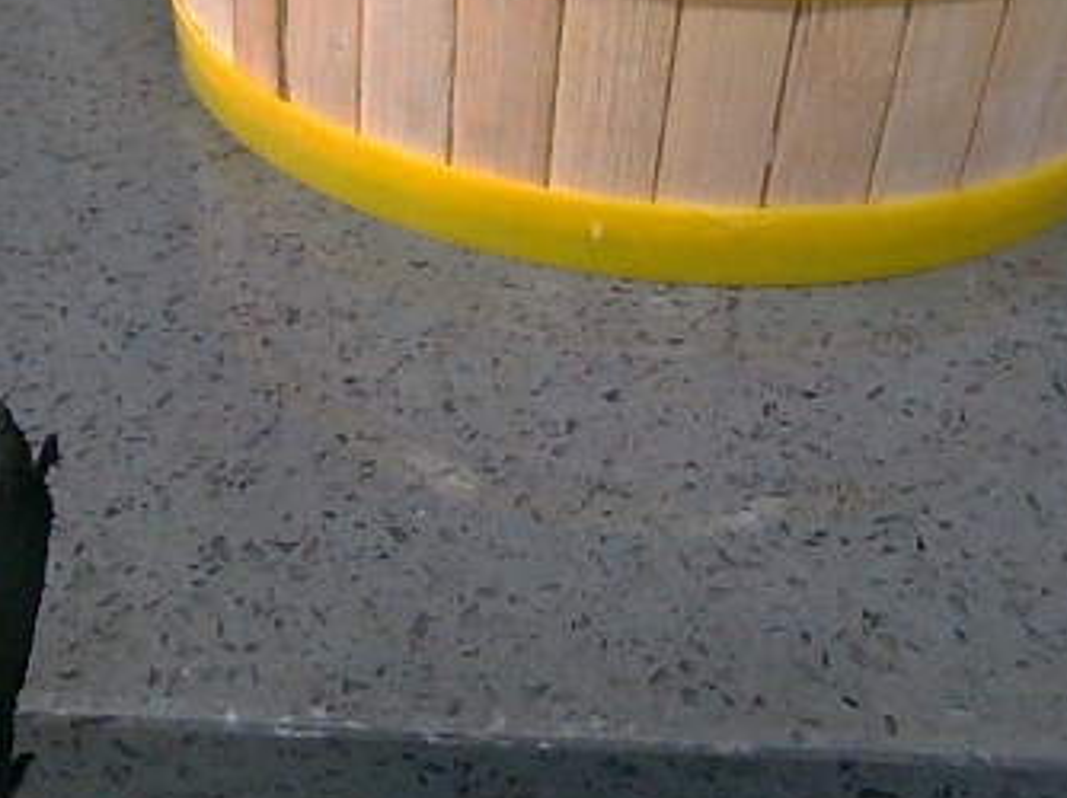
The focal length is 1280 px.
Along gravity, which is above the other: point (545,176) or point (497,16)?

point (497,16)

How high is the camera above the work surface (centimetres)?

12.5

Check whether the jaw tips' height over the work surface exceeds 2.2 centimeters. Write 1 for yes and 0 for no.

1

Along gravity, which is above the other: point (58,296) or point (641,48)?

point (641,48)

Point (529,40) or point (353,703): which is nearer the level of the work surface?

point (353,703)

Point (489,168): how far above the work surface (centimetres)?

1.8

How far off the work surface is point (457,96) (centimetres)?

3.0

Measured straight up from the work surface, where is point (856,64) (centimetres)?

4.2

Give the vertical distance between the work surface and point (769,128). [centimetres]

3.1

